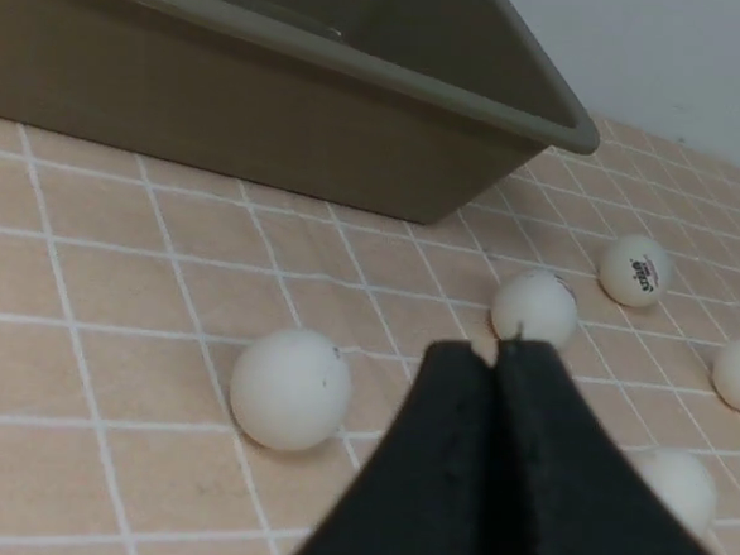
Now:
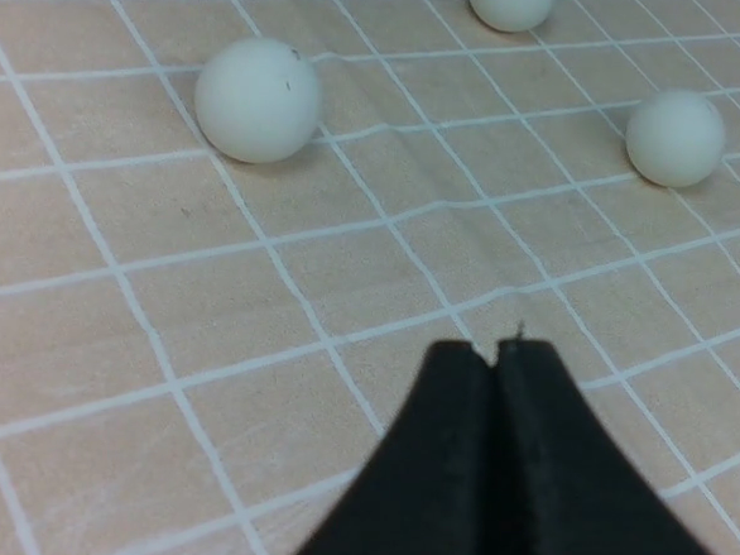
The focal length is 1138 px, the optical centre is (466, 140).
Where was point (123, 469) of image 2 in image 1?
out of view
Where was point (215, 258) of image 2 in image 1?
[220, 542]
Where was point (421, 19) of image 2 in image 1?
[444, 328]
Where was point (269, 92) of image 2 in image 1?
[306, 386]
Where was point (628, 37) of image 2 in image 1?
[630, 379]
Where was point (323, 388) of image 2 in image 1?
out of view
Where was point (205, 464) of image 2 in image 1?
out of view
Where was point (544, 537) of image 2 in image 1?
on the gripper
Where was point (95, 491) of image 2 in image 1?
out of view
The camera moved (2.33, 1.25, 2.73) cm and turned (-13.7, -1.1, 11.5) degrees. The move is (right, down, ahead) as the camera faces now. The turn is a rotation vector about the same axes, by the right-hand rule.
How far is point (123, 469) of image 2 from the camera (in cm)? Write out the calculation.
Same point in image 1: out of view, so can't triangulate
Estimated depth ≈ 26.3 cm
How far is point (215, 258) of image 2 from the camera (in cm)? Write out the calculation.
Same point in image 1: (220, 542)
Lens distortion: small
With the camera's turn undone = (220, 542) rotated by (13.7, 1.1, -11.5) degrees = (310, 291)
Shift in x = 310 − 215 = 95 px
Pixels from centre = 310 − 466 = -156 px
Depth = (focal length × move right − pixels from centre × move ahead) / shift = (1138 × 2.33 − (-156) × 2.73) / 95 = (2651.54 − (-425.88)) / 95 = 3077.42 / 95 = 32.4 cm
